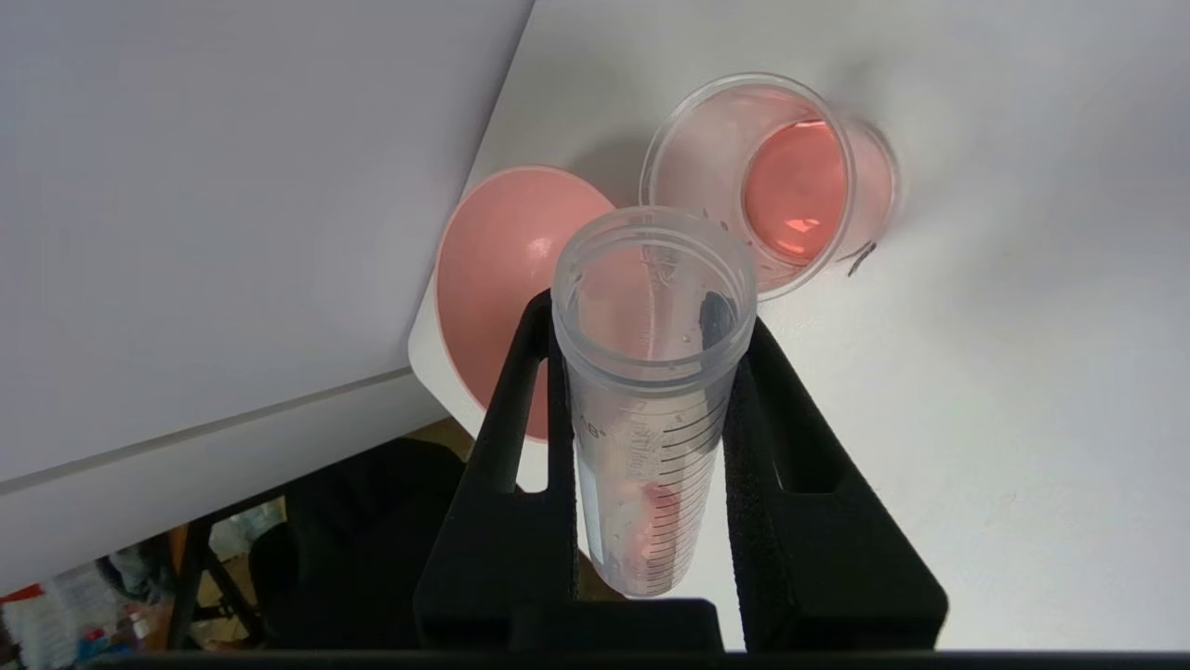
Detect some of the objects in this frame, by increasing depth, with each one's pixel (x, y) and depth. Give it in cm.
clear plastic cup: [806, 185], 30.0 cm
pink bowl: [501, 246], 36.2 cm

